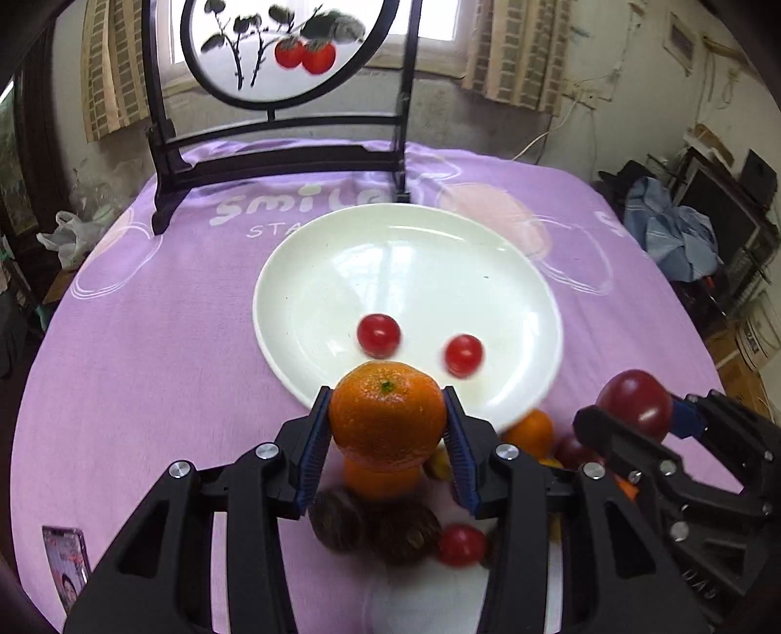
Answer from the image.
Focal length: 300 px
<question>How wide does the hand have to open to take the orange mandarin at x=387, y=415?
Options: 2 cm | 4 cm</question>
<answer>4 cm</answer>
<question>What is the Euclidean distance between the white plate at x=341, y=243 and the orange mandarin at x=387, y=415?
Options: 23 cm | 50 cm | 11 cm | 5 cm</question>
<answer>23 cm</answer>
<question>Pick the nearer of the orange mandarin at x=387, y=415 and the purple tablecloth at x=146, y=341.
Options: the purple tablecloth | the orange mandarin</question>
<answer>the orange mandarin</answer>
